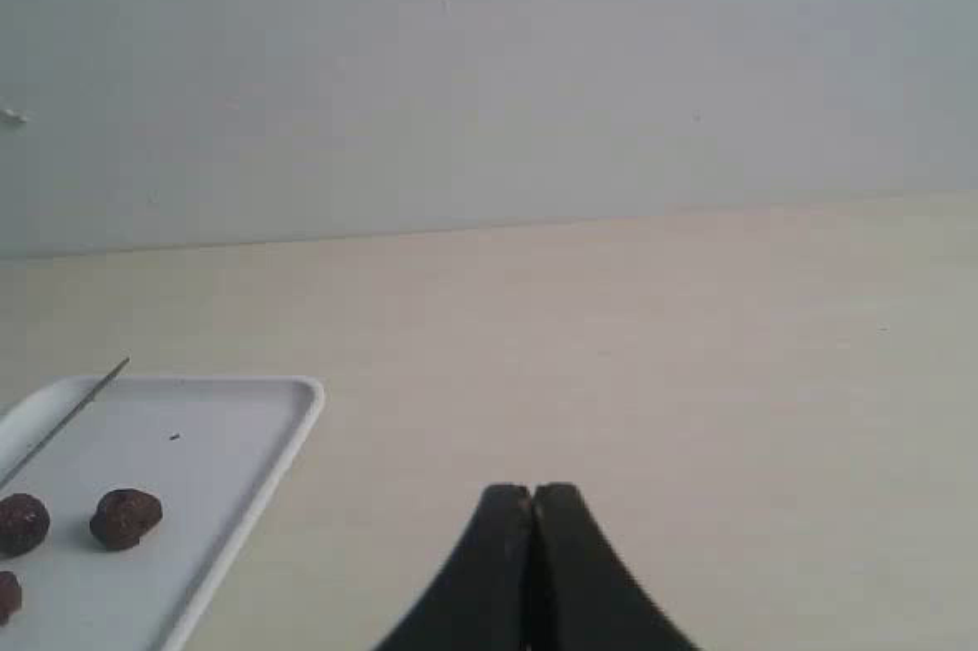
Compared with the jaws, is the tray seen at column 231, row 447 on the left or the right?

Left.

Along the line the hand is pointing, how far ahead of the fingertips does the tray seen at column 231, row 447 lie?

12.1 in.

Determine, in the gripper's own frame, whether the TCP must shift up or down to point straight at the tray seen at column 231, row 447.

Down.

